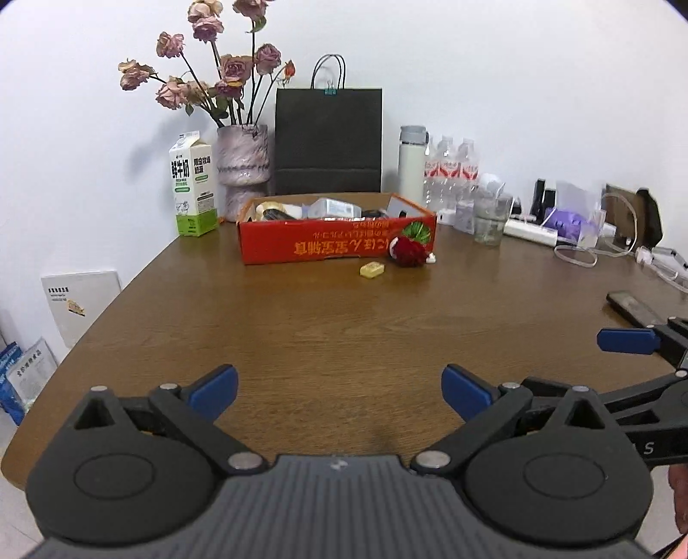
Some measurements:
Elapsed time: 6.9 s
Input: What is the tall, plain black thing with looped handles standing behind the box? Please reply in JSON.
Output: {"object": "paper bag"}
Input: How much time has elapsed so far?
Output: The elapsed time is 6.9 seconds.
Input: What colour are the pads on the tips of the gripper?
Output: Dark blue
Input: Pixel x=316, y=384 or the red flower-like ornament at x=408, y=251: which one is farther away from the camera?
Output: red flower-like ornament at x=408, y=251
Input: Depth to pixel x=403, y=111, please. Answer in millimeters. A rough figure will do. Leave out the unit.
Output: 776
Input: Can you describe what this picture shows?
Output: A brown wooden table against a white wall holds a vase of dried-looking pink flowers, a carton, a black paper bag, a red box of items, bottles and other odds and ends, with dark gripper parts with blue pads in the foreground.
